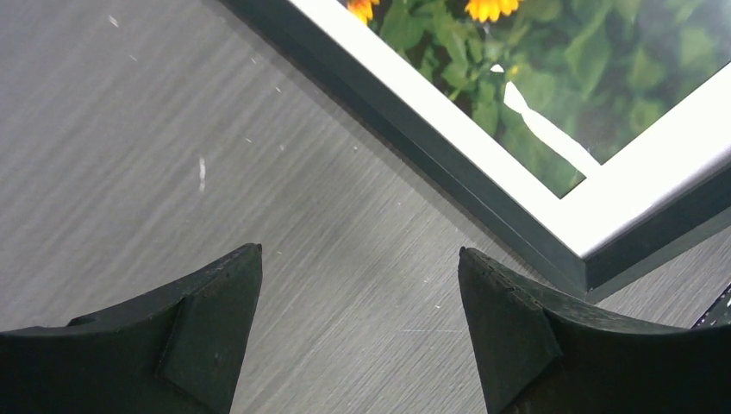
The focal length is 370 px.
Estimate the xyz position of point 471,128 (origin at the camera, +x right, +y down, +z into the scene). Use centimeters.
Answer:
(8.1, -6.2, 28.5)

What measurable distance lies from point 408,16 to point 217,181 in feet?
0.615

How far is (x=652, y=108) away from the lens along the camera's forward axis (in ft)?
0.968

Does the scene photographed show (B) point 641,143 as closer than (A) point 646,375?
No

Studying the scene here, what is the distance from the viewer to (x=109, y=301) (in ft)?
0.888

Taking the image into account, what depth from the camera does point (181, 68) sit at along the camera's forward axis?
0.879ft

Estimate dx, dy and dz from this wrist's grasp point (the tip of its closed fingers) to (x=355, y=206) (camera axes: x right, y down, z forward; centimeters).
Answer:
(-0.5, -2.0, 13.3)

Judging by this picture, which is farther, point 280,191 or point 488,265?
point 280,191

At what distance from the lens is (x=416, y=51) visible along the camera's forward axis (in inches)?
11.00

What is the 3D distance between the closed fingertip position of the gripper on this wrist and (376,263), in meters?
0.138

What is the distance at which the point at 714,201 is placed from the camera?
0.301m

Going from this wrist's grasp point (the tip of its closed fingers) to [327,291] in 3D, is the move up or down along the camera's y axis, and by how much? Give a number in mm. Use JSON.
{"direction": "down", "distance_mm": 44}

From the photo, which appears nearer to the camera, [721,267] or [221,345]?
[221,345]

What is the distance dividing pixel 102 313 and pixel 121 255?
0.744 feet

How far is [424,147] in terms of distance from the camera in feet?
0.931

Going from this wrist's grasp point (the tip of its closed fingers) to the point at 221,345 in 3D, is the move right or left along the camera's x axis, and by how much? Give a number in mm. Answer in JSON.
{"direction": "left", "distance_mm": 39}

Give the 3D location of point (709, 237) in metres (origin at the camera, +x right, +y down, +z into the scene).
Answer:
(0.283, 0.023, 0.303)

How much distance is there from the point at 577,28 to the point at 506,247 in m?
0.179

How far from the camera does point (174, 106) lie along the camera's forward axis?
26.8cm

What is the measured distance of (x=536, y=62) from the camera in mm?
286

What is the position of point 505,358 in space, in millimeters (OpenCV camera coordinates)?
(38, 40, 100)

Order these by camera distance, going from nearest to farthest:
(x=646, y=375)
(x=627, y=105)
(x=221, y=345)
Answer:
(x=646, y=375) < (x=221, y=345) < (x=627, y=105)

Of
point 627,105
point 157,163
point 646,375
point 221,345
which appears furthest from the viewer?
point 627,105

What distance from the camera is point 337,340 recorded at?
28.5 cm

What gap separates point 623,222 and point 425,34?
0.217m

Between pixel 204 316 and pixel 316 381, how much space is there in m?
0.216

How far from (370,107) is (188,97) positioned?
0.436 feet
